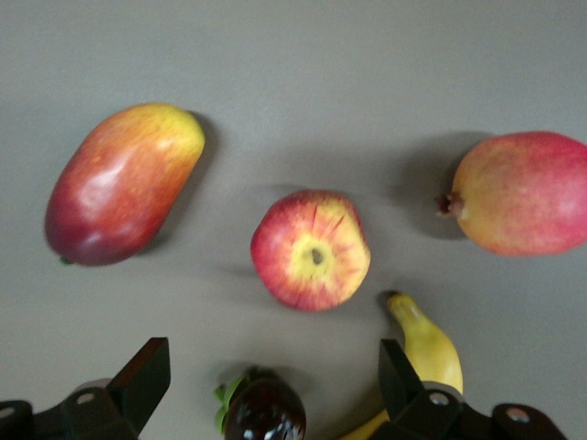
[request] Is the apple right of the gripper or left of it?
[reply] right
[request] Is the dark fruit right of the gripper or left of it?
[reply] left
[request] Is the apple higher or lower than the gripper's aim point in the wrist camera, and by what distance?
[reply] 4.6 cm up
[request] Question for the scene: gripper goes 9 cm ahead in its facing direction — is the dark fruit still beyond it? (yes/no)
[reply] no
